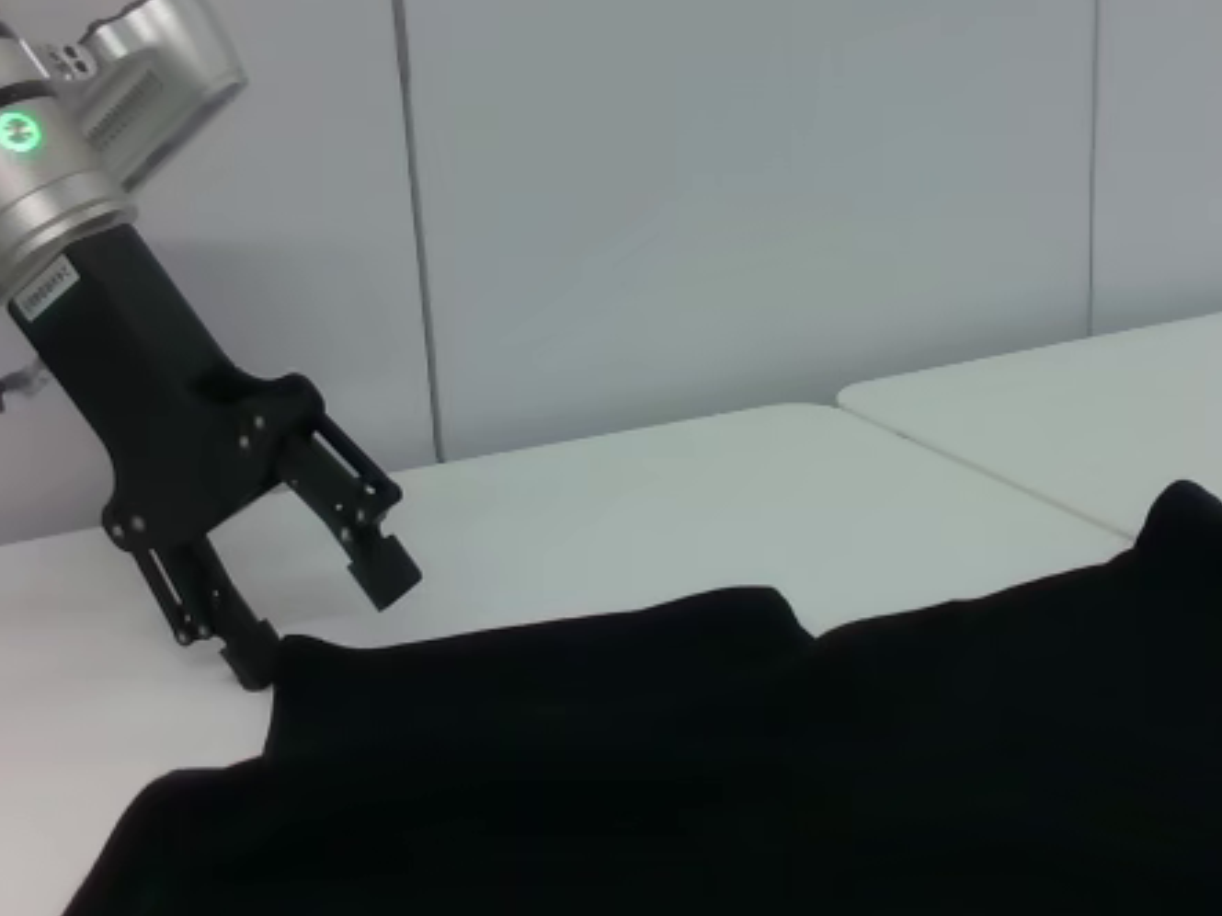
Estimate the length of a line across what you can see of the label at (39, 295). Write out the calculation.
Real span: about 2.3 cm
Edge pixels: (20, 313), (71, 266)
Apparent span = sqrt((71 - 20)^2 + (313 - 266)^2) = 69 px
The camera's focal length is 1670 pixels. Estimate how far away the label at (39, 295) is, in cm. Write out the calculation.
Distance = focal length * real span / apparent span = 1670 * 2.3 / 69 = 55.7 cm
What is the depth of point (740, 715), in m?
0.502
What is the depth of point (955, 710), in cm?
51.1
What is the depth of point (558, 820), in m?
0.449
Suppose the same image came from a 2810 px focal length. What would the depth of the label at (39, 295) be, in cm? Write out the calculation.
Distance = focal length * real span / apparent span = 2810 * 2.3 / 69 = 93.7 cm
